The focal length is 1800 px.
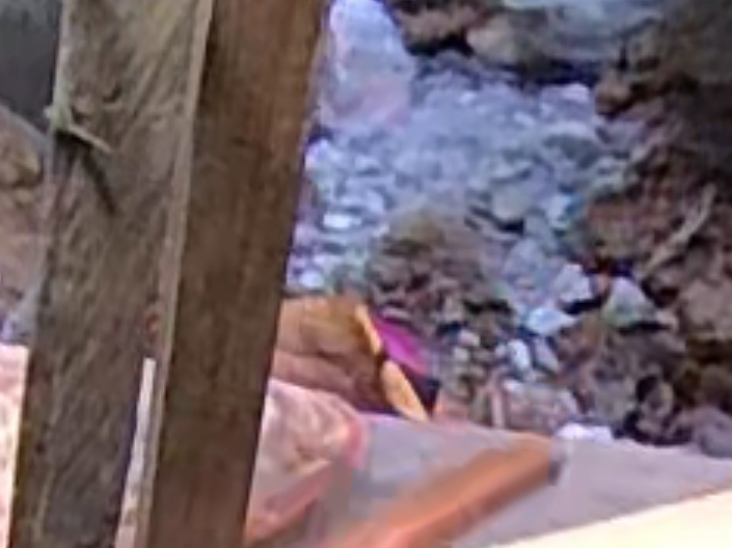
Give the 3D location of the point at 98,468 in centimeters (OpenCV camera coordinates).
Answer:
(-10.5, 7.7, 70.5)

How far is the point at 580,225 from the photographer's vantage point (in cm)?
133.3

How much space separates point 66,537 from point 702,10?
780mm

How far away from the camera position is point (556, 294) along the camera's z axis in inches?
51.02

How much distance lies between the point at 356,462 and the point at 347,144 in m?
0.572

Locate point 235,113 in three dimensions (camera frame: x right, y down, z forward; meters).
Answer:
(-0.042, -0.052, 0.577)

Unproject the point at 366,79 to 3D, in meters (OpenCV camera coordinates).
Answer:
(0.000, -0.162, 1.494)

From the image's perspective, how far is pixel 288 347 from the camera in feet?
4.027

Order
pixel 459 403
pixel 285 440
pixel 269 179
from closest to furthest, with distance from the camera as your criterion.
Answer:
1. pixel 269 179
2. pixel 285 440
3. pixel 459 403

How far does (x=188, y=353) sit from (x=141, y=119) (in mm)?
87

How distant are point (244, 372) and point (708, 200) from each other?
727mm

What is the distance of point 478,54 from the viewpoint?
150.4 centimetres

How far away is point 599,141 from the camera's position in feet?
4.556

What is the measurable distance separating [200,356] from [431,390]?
614mm

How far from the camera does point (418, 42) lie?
155.0 cm

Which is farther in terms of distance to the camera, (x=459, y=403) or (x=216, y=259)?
(x=459, y=403)

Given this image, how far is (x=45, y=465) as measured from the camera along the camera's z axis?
0.708 m

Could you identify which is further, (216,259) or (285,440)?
(285,440)

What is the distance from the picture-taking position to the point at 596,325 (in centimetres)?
128.2

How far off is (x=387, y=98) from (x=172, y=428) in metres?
0.854

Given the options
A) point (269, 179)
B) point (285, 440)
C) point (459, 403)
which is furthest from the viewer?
point (459, 403)

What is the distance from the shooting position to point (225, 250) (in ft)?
2.012

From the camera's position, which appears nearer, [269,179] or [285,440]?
[269,179]
